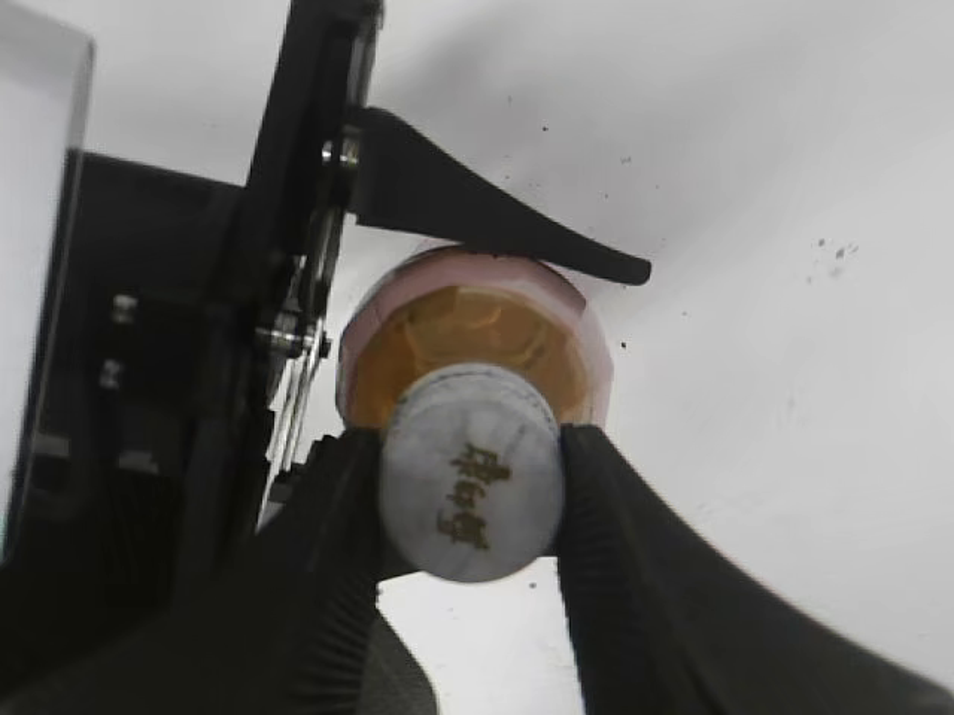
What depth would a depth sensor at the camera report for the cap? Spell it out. ten centimetres
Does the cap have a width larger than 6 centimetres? no
